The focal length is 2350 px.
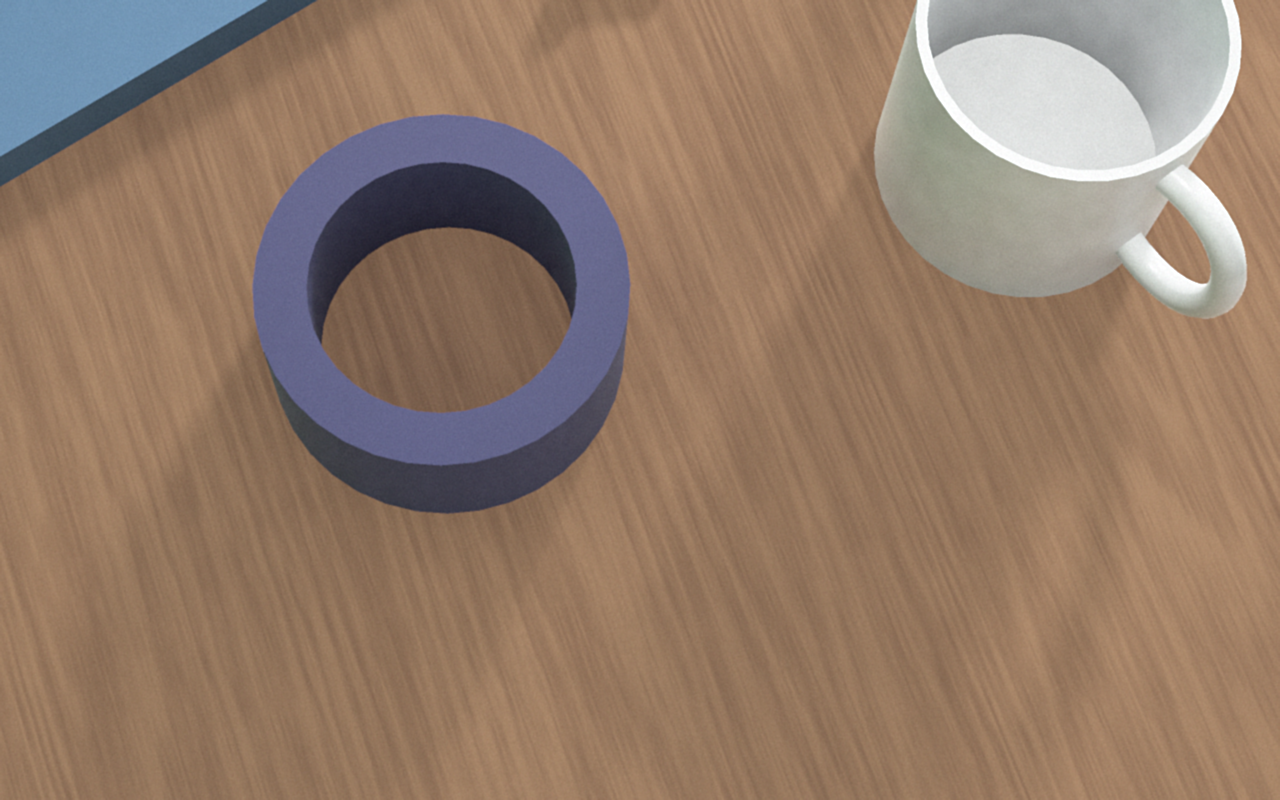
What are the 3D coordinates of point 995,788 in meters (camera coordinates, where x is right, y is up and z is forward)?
(0.101, -0.111, 0.671)

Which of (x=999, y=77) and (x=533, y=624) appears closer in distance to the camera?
(x=533, y=624)

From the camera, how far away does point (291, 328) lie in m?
0.657

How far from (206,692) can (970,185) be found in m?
0.261

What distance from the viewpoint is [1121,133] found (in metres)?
0.735

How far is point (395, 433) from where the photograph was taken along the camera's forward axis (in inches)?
25.51

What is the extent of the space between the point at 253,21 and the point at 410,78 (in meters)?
0.051

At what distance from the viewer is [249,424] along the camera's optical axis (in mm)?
697

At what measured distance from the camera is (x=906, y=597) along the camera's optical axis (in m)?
0.688

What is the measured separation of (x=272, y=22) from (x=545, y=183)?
0.402 feet

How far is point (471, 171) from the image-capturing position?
0.679 meters

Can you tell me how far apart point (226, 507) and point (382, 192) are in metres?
0.103

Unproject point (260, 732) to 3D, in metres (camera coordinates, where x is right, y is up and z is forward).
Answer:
(-0.108, -0.094, 0.668)

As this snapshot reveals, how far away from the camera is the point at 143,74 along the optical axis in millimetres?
715

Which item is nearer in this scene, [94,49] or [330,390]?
[330,390]

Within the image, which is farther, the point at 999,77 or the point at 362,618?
the point at 999,77

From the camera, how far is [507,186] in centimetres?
68.0

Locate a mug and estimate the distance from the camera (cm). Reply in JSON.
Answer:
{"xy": [1066, 116], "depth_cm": 73.6}
